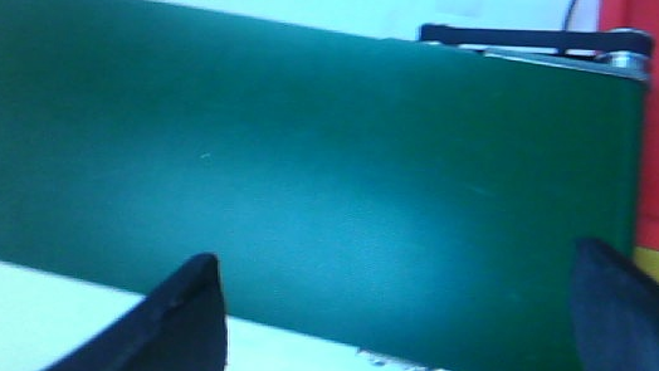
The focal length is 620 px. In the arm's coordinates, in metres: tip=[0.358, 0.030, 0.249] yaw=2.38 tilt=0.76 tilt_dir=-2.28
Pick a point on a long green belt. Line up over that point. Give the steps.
Long green belt: pixel (390, 194)
Spot straight below the gripper: (425, 347)
Gap right in the picture ≈ -0.013 m
Gap up in the picture ≈ 0.066 m
Picture right, in the arm's axes = (cos(yaw), sin(yaw)) = (cos(2.38), sin(2.38)) = (-0.724, 0.690)
Picture up, in the arm's axes = (-sin(yaw), cos(yaw)) = (-0.690, -0.724)
Move = gap right × picture right + gap up × picture up = -0.013 × (-0.724, 0.690) + 0.066 × (-0.690, -0.724) = (-0.036, -0.057) m
Goal = tip + move = (0.358, 0.030) + (-0.036, -0.057) = (0.322, -0.027) m
Distance to move = √((-0.036)² + (-0.057)²) = 0.067 m
Lined up before the move (within 0.02 m)? 0.067 ≥ 0.02, so no
